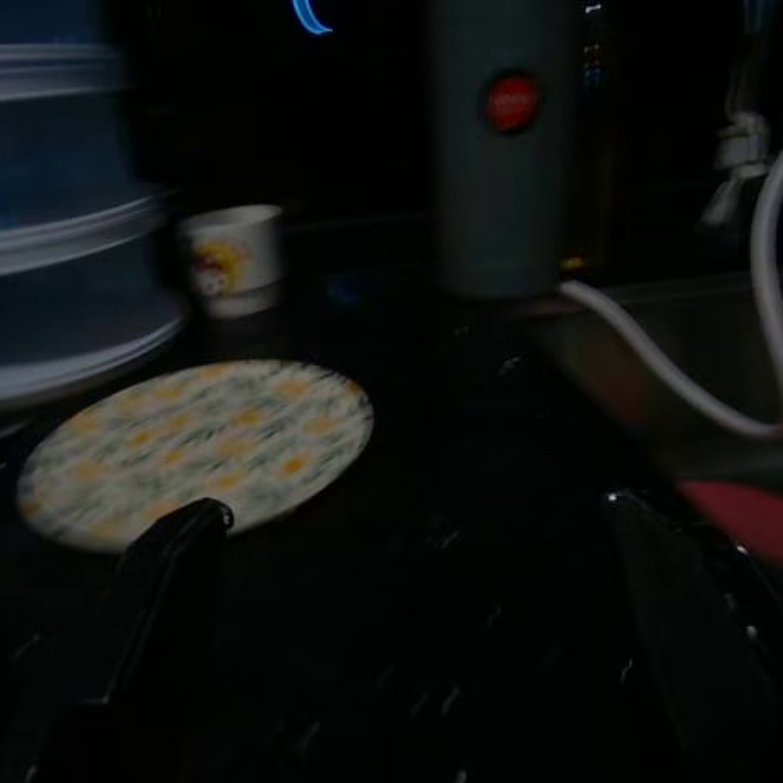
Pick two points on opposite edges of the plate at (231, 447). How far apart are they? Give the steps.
True size ≈ 20.2 cm
Endpoints: (19, 481), (372, 425)
Size in the image = √((372 − 19)² + (481 − 425)²) = 357 px
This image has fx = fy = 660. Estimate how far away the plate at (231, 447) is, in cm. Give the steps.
Depth = focal length × true size / size in the image = 660 × 20.2 / 357 = 37.3 cm
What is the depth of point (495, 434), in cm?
38.4
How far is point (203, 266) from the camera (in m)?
0.563
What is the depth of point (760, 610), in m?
0.073
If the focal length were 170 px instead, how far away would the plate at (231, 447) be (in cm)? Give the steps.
Depth = focal length × true size / size in the image = 170 × 20.2 / 357 = 9.6 cm
